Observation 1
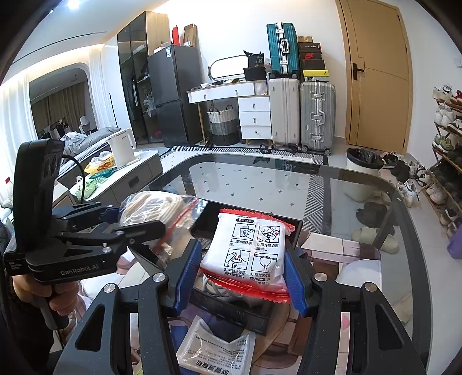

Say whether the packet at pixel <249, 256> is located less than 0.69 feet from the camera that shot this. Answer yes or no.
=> yes
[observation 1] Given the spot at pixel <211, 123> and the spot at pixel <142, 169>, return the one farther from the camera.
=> spot at pixel <211, 123>
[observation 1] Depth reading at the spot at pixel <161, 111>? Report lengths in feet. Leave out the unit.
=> 6.8
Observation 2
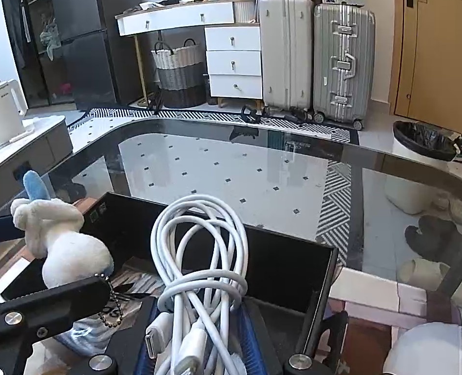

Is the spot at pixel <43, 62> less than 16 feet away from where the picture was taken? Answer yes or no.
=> yes
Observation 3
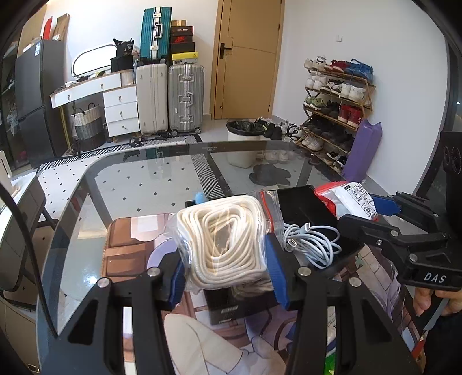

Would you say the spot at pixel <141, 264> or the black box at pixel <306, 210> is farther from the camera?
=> black box at pixel <306, 210>
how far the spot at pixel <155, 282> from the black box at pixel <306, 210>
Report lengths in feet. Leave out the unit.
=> 0.7
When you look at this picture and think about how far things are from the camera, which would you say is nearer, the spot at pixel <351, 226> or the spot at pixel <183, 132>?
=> spot at pixel <351, 226>
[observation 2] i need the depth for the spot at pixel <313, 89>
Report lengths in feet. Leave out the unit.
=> 5.5
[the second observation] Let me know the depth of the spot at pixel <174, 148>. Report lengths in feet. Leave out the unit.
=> 1.6
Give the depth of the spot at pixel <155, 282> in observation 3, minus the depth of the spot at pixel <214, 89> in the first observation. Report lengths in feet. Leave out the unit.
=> -5.2
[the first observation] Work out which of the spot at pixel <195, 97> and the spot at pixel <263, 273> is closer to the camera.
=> spot at pixel <263, 273>
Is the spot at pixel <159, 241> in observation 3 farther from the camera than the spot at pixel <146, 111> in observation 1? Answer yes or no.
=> no
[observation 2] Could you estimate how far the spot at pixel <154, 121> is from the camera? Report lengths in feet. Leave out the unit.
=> 1.9
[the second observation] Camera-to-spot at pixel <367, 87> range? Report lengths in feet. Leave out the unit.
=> 5.0
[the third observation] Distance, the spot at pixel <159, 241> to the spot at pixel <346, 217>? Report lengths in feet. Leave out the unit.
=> 0.7
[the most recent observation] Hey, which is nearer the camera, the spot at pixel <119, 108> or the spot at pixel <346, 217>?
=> spot at pixel <346, 217>
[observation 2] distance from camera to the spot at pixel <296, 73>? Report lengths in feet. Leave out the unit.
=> 5.4
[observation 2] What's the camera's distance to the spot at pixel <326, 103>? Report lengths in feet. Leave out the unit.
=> 5.5
